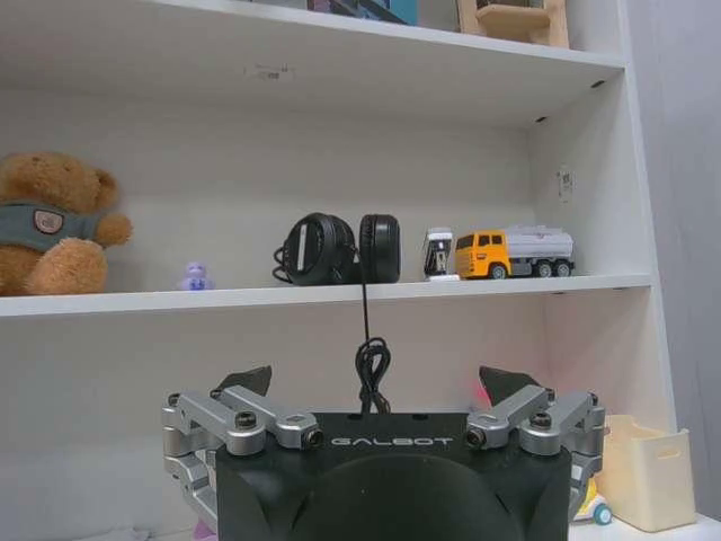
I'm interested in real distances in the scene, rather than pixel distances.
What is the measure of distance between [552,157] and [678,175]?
43.9 centimetres

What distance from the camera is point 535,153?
893 millimetres

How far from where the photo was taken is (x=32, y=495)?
2.002 feet

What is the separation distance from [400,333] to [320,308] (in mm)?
152

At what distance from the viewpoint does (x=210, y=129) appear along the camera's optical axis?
0.727 m

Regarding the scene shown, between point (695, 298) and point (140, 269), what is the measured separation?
1173 millimetres

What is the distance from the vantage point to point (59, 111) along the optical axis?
2.177 feet

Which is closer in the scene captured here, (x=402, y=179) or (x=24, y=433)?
(x=24, y=433)

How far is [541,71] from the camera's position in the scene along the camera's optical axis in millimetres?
690

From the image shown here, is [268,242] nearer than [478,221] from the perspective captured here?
Yes

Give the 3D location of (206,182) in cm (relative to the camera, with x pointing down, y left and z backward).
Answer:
(-14.8, 24.2, -71.8)

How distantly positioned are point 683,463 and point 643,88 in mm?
884

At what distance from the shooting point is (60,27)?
52.7 centimetres

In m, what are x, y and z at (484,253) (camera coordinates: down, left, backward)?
(-0.032, -0.205, -0.704)

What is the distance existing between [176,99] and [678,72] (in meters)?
1.127

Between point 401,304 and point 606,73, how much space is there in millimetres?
505

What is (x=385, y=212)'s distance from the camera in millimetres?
806

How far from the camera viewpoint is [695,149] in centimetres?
101.4

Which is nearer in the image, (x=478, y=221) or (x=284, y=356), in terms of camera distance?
(x=284, y=356)

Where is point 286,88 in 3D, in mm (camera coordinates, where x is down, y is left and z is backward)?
(-291, 109, -695)

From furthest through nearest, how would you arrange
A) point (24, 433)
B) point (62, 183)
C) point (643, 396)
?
point (643, 396), point (24, 433), point (62, 183)

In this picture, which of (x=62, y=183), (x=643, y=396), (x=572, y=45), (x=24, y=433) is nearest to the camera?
(x=62, y=183)

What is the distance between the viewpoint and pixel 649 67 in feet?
3.542
